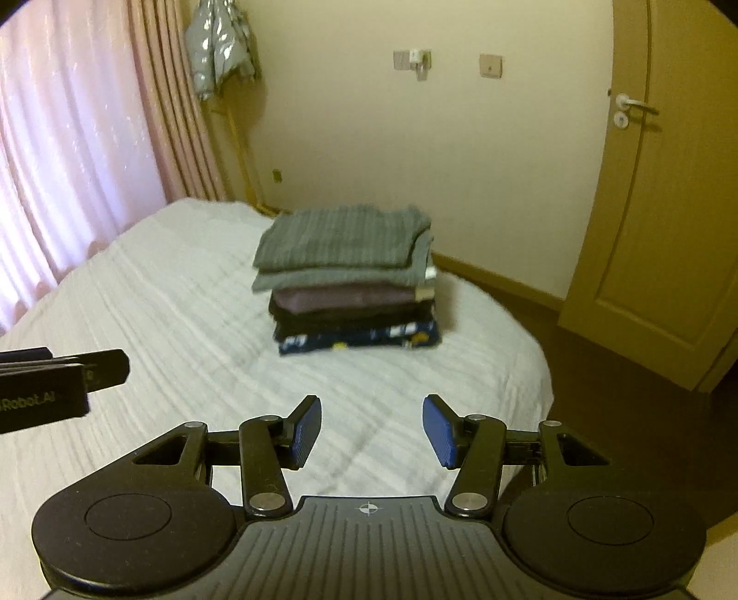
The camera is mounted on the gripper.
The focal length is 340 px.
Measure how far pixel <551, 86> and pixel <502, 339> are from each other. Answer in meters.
1.039 metres.
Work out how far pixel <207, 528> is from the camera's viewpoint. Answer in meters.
0.047 metres.
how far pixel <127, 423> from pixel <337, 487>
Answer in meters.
0.412 metres.
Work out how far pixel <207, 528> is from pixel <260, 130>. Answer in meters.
2.400 metres.
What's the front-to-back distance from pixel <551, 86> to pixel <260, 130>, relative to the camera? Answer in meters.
1.029 metres.
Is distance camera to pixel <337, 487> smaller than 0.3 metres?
No.
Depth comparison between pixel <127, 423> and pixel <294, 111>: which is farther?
Pixel <294, 111>.
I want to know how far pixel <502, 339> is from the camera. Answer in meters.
0.626 metres.
